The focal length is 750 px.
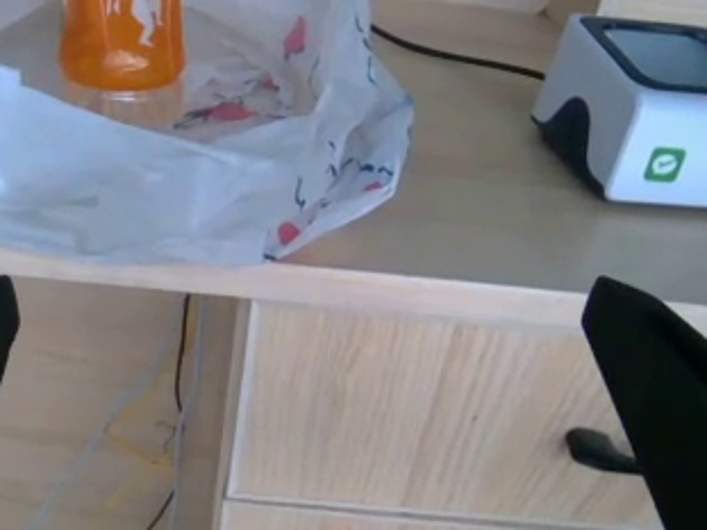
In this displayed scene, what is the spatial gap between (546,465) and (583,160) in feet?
0.536

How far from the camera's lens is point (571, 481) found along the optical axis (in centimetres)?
40.9

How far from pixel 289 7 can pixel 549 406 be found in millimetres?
285

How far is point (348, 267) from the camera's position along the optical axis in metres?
0.320

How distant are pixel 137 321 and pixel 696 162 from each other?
24.25 inches

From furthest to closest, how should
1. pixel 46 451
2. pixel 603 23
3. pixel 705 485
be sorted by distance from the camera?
1. pixel 46 451
2. pixel 603 23
3. pixel 705 485

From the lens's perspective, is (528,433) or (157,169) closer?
(157,169)

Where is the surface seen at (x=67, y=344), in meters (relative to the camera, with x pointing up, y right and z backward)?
(-0.095, -0.344, -0.846)

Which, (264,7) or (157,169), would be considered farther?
(264,7)

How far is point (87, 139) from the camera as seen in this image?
0.192m

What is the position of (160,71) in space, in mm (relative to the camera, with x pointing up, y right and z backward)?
(103, -104, -395)

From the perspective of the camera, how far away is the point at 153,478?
970 millimetres

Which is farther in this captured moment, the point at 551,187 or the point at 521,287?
the point at 551,187

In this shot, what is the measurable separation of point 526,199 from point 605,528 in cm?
19.9

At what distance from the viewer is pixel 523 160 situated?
427 mm

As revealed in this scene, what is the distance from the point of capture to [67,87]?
1.263 ft

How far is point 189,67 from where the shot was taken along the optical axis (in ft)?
1.377

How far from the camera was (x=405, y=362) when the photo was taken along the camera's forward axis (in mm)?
353

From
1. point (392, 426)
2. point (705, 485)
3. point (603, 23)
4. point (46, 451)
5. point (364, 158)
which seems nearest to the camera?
point (705, 485)

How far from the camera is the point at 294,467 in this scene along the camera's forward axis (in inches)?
15.08

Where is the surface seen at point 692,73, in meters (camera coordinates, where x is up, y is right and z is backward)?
(0.099, 0.175, -0.426)

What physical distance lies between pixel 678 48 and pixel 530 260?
18.2 cm

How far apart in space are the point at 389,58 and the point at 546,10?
306mm
